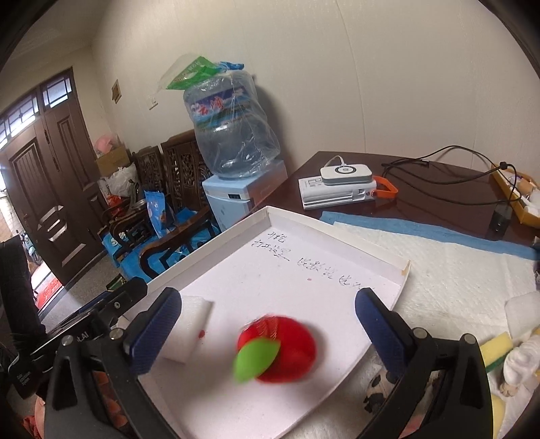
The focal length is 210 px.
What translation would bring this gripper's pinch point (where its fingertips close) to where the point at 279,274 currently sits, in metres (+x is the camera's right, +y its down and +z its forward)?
(0.015, 0.025, 0.147)

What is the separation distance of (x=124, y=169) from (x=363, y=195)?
6.917 ft

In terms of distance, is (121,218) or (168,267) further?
(121,218)

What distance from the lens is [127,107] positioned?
1.354 meters

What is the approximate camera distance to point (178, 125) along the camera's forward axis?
1108mm

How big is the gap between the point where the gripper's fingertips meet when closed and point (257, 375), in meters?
0.079

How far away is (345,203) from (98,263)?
2888mm

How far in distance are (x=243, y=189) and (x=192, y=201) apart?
636 millimetres

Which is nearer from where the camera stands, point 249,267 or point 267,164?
point 249,267

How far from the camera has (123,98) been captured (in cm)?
130.9

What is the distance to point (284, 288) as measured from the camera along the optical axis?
25.5 cm

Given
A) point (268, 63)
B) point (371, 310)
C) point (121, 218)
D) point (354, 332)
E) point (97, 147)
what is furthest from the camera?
point (97, 147)

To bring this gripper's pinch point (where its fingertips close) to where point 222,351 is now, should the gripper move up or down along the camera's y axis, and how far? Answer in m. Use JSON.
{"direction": "down", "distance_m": 0.099}

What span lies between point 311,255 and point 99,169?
2.342 m

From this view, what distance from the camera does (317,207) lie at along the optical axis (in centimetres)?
38.1

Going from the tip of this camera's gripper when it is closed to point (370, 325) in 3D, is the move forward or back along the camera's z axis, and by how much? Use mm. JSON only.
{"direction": "back", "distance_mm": 44}

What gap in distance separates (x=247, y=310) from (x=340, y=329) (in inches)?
4.39

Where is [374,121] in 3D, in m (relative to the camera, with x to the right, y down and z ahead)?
(0.343, -0.343, 0.541)

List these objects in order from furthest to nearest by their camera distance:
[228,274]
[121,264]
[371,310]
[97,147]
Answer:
1. [97,147]
2. [121,264]
3. [228,274]
4. [371,310]

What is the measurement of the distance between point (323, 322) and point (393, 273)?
0.101m

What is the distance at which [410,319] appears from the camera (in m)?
0.172

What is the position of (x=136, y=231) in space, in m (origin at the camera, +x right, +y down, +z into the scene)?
(-0.910, 0.021, 1.236)

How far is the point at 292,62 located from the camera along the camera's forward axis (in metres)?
0.555

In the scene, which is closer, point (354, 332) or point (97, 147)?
point (354, 332)

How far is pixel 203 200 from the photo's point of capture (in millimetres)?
1125

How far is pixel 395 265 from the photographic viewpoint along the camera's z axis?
0.205 m

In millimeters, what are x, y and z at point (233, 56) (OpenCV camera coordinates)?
(-143, -719, 638)
